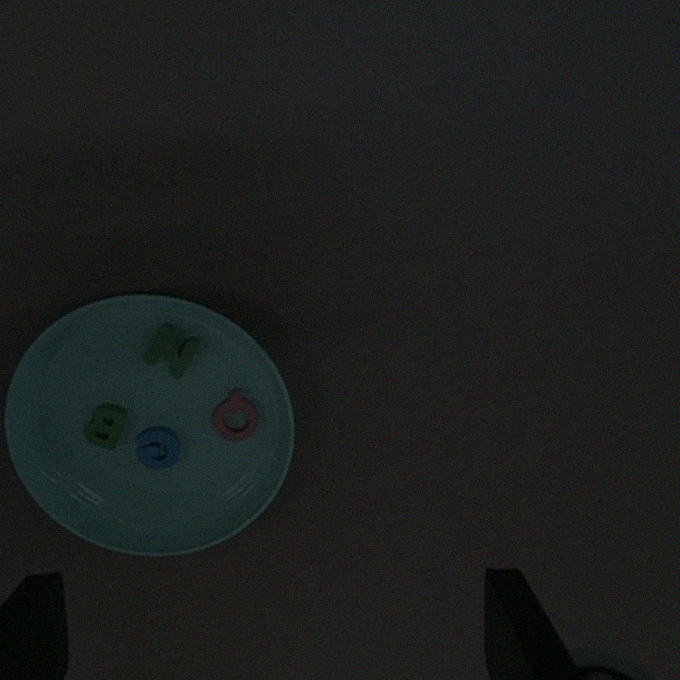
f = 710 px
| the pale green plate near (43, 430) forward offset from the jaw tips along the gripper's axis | 33.8 cm |
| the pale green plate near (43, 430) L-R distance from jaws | left 18.4 cm |
